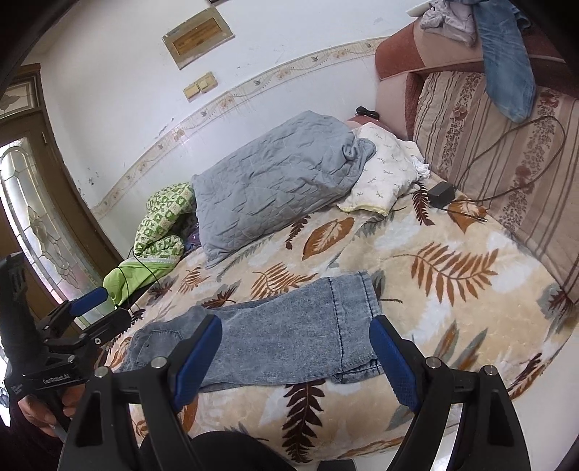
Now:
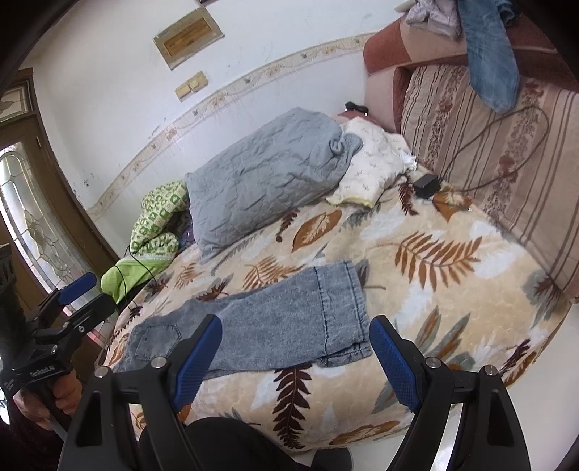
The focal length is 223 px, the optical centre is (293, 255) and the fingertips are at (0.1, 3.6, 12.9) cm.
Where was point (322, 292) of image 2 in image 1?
[337, 305]
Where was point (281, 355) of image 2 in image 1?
[293, 371]
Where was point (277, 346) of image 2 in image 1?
[288, 361]
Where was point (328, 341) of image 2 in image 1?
[344, 357]
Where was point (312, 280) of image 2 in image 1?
[326, 292]
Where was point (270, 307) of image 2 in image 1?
[281, 318]
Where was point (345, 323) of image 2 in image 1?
[361, 338]
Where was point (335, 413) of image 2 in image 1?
[348, 431]
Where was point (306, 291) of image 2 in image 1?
[319, 302]
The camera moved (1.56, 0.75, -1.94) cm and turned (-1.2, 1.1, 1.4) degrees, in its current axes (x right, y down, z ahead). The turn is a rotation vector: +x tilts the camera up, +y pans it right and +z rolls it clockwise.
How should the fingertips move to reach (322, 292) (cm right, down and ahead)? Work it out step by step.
In image 1: (337, 305)
Lens distortion: small
With the camera's turn undone = (337, 305) rotated by (1.2, -1.1, -1.4) degrees = (334, 299)
Disparity in x = 334 - 322 = 12 px
Pixels from centre = 334 - 293 = 41 px
Depth = (focal length × move right - pixels from centre × move ahead) / disparity = (223 × 1.56 - 41 × (-1.94)) / 12 = (347.88 - (-79.54)) / 12 = 427.42 / 12 = 35.6 cm
Right of the camera ≈ 4.8 cm
Down from the camera ≈ 6.0 cm
Offset = (right, down, depth) - fingertips = (4.8, 6.0, 35.6) - (0.1, 3.6, 12.9) = (4.7, 2.4, 22.7) cm
Would closing now pinch that exact spot? no
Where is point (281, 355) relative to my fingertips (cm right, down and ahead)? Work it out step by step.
In image 1: (293, 371)
Lens distortion: too large to triangulate
Depth ≈ 29.5 cm
Right of the camera ≈ -1.7 cm
Down from the camera ≈ 14.2 cm
Offset = (right, down, depth) - fingertips = (-1.7, 14.2, 29.5) - (0.1, 3.6, 12.9) = (-1.8, 10.6, 16.6) cm
Would closing now pinch that exact spot? no
